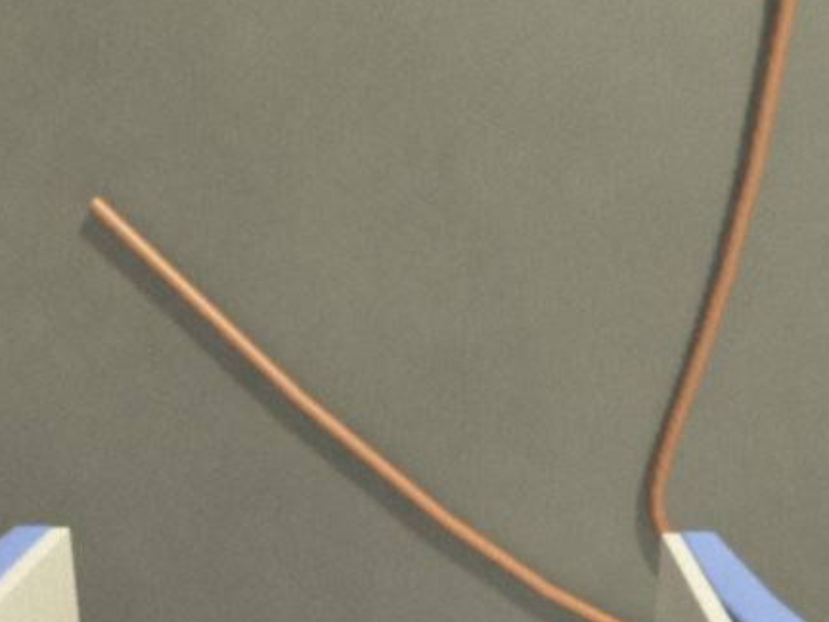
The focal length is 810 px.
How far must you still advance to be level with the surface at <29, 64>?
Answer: 0.092 m.
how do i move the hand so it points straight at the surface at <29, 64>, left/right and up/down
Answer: Left: 0.083 m / up: 0.076 m.
